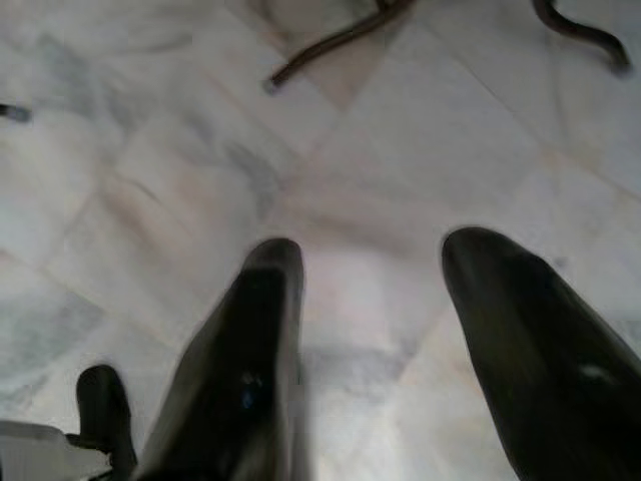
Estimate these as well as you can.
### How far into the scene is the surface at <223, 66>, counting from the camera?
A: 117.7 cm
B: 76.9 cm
B: 76.9 cm

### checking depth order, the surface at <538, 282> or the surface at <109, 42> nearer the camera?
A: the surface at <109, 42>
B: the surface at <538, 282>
B: the surface at <538, 282>

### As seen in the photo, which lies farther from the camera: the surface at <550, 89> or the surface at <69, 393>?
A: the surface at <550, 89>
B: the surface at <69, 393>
A: the surface at <550, 89>

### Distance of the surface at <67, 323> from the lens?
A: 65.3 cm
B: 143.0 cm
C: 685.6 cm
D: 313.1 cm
A: 65.3 cm

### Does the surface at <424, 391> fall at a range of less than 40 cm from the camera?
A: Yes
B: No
B: No

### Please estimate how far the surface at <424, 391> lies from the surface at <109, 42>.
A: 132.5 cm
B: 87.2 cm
B: 87.2 cm

